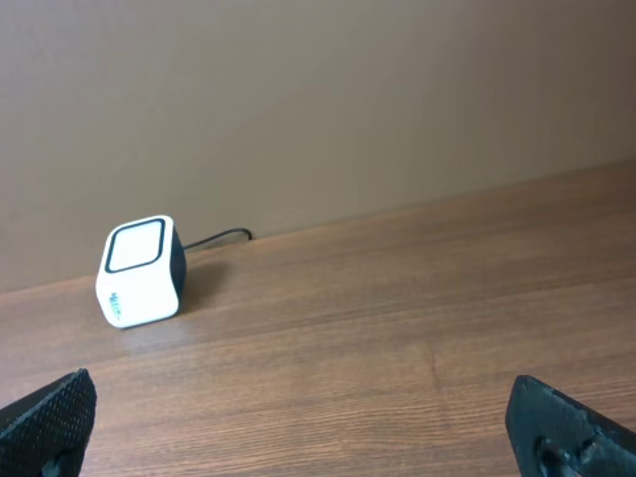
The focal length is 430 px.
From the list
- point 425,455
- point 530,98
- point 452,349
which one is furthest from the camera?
point 530,98

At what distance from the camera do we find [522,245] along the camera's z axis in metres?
0.472

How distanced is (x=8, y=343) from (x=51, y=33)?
38.9 centimetres

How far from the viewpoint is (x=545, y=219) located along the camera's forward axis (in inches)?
20.06

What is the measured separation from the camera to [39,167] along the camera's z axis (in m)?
0.582

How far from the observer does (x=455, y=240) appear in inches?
20.11

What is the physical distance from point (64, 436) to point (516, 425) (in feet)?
0.303

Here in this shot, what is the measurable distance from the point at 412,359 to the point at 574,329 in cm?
13.0

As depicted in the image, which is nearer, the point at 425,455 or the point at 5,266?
the point at 425,455

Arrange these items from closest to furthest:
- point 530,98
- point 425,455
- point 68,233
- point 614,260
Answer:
1. point 425,455
2. point 614,260
3. point 530,98
4. point 68,233

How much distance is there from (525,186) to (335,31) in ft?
1.080

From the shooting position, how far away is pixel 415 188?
61.2 cm

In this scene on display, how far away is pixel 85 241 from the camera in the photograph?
2.087 feet

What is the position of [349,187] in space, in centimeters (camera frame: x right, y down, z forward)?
(4.3, -7.2, 60.8)

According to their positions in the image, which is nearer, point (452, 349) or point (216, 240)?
point (452, 349)

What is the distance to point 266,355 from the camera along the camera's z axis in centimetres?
39.9

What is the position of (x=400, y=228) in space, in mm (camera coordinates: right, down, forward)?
(108, -13, 569)

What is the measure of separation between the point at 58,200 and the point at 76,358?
10.21 inches

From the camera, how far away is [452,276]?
17.68 inches

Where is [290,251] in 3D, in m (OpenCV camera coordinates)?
(-0.037, 0.017, 0.579)

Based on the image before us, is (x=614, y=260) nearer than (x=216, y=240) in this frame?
Yes

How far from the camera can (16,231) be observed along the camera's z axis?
0.625 meters

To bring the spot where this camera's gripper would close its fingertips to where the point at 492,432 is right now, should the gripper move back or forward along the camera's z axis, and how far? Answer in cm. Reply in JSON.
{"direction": "forward", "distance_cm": 18.8}

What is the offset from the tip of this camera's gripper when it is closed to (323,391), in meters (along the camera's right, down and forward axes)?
(0.009, 0.088, 0.251)

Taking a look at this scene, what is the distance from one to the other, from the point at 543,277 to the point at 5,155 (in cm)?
68.3

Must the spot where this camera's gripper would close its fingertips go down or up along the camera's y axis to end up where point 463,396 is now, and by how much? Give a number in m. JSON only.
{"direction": "down", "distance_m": 0.080}

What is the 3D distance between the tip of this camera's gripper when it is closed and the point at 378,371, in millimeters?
273
